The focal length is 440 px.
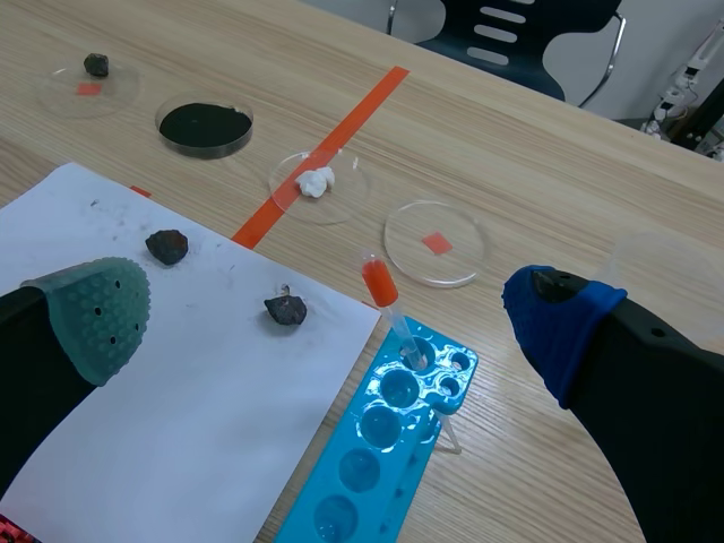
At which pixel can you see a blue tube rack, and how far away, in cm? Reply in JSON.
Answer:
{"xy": [385, 454], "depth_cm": 21.5}

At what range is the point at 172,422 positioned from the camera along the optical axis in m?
0.268

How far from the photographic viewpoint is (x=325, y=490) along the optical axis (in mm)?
204

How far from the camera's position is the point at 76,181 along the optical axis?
0.365 meters

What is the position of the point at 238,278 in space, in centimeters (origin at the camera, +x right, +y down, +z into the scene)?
(-9.9, 0.7, 33.3)

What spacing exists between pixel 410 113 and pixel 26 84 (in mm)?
383

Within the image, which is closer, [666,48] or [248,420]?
[248,420]

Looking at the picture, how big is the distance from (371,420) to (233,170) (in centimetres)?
27.0

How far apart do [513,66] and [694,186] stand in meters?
0.807

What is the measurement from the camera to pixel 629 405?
0.077m

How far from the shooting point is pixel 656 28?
1.499 metres

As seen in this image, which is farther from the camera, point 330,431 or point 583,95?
point 583,95

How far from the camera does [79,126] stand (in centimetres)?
40.3

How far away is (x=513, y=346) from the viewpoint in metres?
0.333

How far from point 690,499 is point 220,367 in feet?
0.892

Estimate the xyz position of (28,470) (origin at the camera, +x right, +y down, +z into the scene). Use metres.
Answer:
(-0.190, 0.112, 0.243)

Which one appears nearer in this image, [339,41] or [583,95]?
[339,41]

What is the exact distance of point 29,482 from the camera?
0.786 ft
